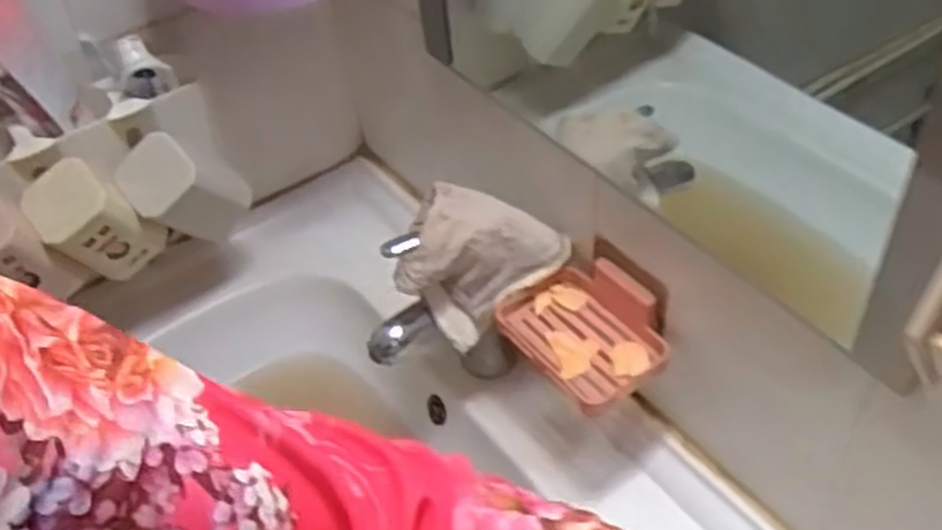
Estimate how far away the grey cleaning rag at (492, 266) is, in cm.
75.4
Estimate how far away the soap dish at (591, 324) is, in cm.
72.5
